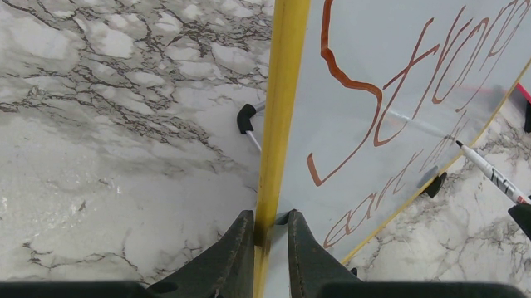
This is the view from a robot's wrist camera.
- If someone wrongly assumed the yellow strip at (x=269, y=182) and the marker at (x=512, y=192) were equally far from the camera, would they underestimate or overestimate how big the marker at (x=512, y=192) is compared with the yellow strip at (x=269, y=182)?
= underestimate
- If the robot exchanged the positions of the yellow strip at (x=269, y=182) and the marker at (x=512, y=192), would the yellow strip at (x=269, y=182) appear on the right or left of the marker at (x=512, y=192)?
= right
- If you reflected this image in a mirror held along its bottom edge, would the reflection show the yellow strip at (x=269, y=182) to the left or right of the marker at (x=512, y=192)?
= left
